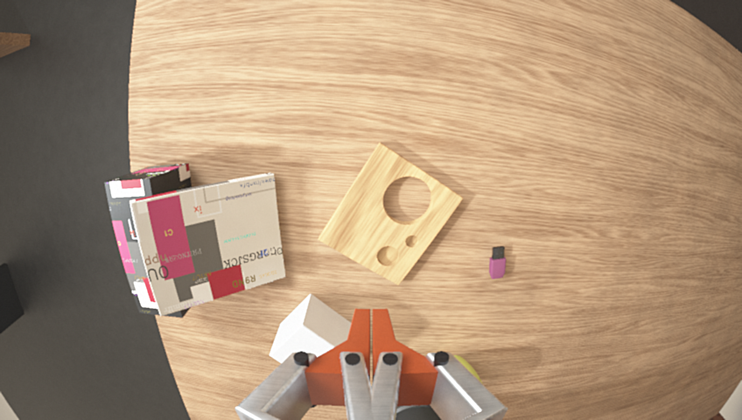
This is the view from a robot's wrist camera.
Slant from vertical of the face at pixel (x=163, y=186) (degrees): 0°
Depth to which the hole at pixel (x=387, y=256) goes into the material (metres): 0.006 meters
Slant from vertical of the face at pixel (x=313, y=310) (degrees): 0°
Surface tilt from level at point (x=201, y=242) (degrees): 39°
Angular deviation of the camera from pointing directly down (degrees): 18°
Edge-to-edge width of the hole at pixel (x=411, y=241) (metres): 0.012 meters
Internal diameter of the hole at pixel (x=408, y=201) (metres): 0.045 meters
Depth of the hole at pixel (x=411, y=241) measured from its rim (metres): 0.005 meters
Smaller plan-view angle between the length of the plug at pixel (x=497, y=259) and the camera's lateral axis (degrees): 85°
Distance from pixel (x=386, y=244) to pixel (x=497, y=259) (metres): 0.113 meters
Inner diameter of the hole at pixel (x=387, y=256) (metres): 0.021 meters
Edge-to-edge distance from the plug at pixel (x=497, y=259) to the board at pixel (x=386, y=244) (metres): 0.059 meters
